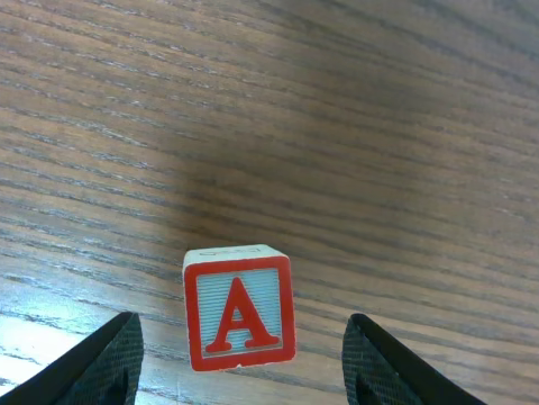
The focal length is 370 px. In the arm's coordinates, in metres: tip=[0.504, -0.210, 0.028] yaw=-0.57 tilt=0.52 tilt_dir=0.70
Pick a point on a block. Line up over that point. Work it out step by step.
Block: at (238, 276)
Spot straight below the gripper: (235, 331)
Error right in the image ≈ 0.000 m
Error up in the image ≈ 0.014 m
Image right, in the arm's axes = (cos(yaw), sin(yaw)) = (cos(-0.57), sin(-0.57)) = (0.842, -0.540)
Image up, in the arm's axes = (-sin(yaw), cos(yaw)) = (0.540, 0.842)
Move = error right · image right + error up · image up = 0.000 · (0.842, -0.540) + 0.014 · (0.540, 0.842) = (0.008, 0.012) m
Target = tip + move = (0.504, -0.210) + (0.008, 0.012) = (0.512, -0.198) m
Distance to move = √(0.008² + 0.012²) = 0.014 m
Lined up already (within 0.02 m)? 0.014 < 0.02, so yes
